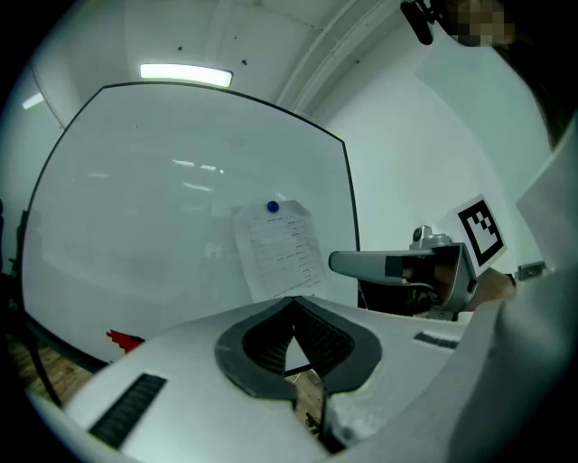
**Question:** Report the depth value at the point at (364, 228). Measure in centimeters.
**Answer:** 97.8 centimeters, roughly.

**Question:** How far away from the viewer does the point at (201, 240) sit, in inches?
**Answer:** 10.0 inches, roughly.

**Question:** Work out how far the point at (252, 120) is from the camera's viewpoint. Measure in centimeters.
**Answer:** It's about 37.0 centimeters away.

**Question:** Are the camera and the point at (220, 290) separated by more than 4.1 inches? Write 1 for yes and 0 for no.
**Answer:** 1

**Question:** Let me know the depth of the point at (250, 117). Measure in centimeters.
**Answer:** Estimated at 37.0 centimeters.

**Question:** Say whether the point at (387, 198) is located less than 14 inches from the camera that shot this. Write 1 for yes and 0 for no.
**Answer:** 0

